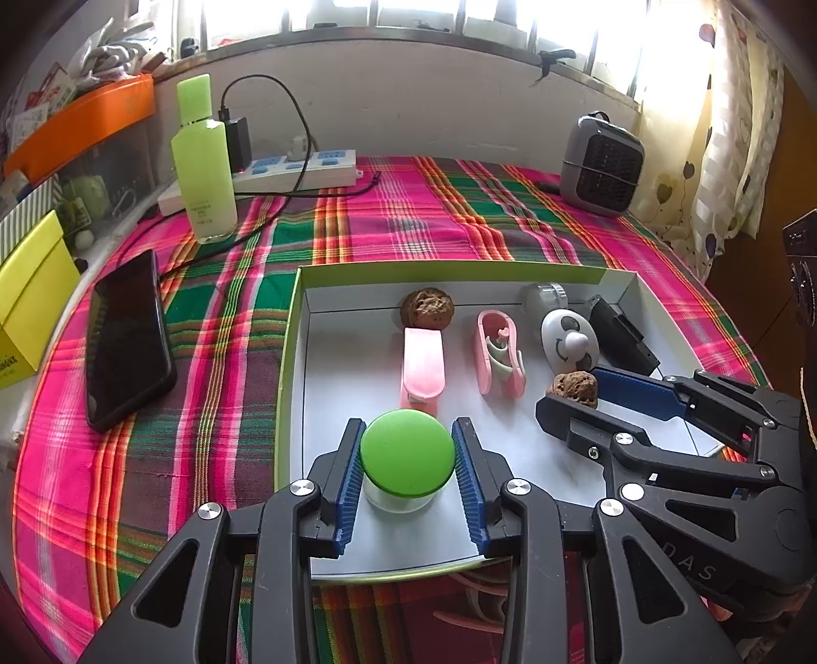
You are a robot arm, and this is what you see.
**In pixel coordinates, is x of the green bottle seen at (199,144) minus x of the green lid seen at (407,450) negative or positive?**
Negative.

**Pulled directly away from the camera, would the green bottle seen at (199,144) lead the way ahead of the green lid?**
Yes.

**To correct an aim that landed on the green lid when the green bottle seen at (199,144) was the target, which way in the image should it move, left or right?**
Left.

